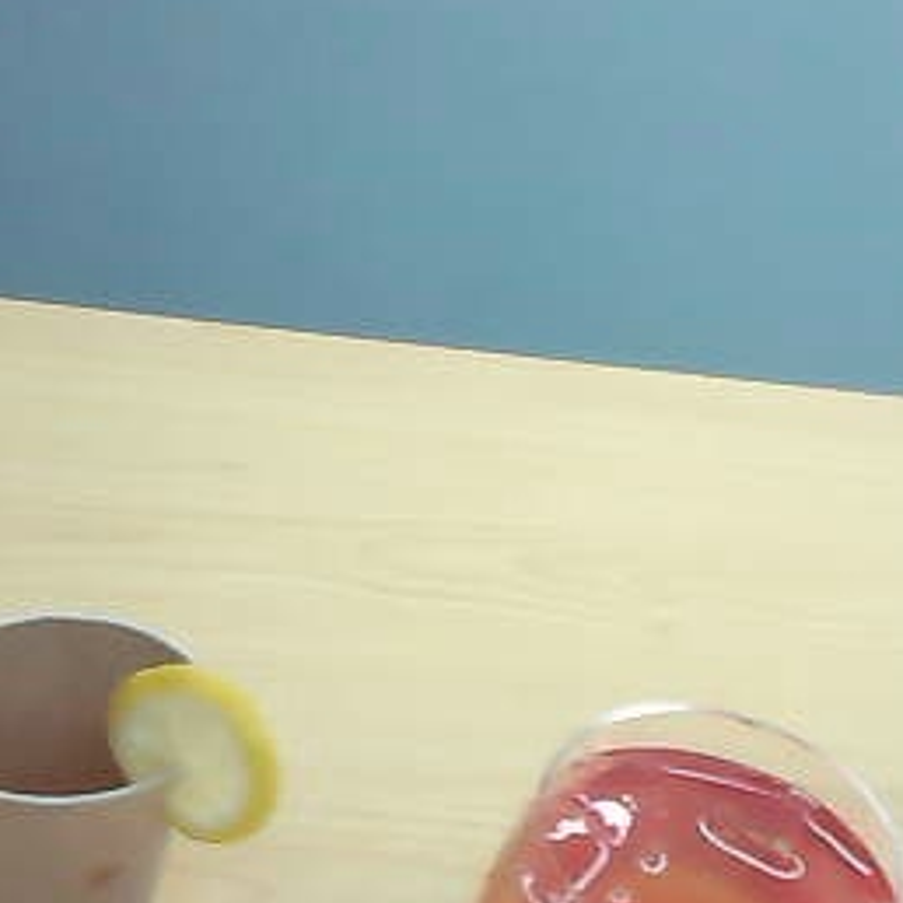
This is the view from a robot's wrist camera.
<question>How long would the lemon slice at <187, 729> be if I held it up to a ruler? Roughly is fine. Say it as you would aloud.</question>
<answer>Forty-seven millimetres</answer>
